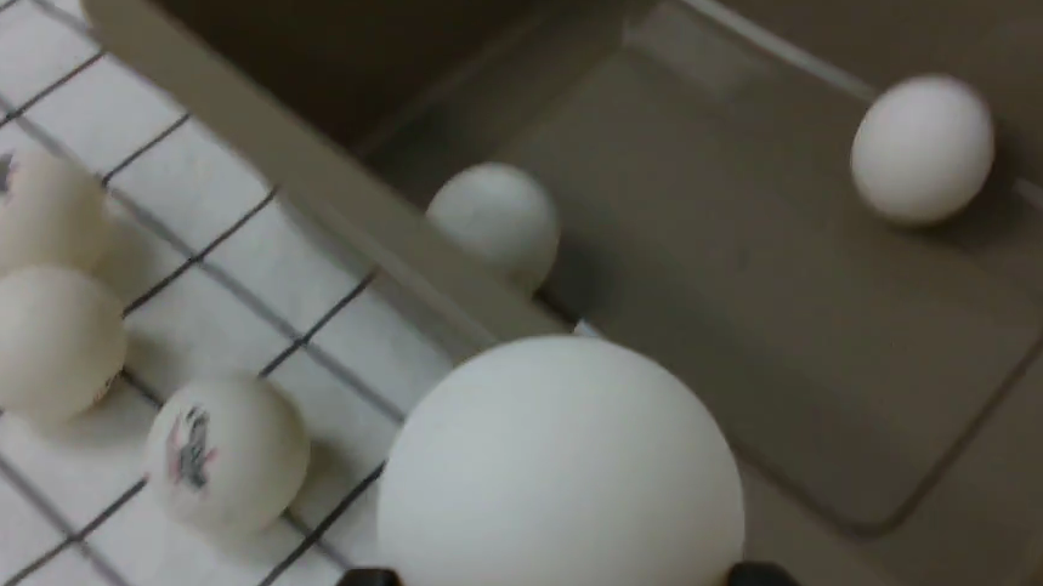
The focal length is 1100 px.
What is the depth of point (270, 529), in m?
0.29
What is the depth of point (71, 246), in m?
0.32
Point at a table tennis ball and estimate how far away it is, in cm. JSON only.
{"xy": [557, 499], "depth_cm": 10.8}
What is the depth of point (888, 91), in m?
0.37
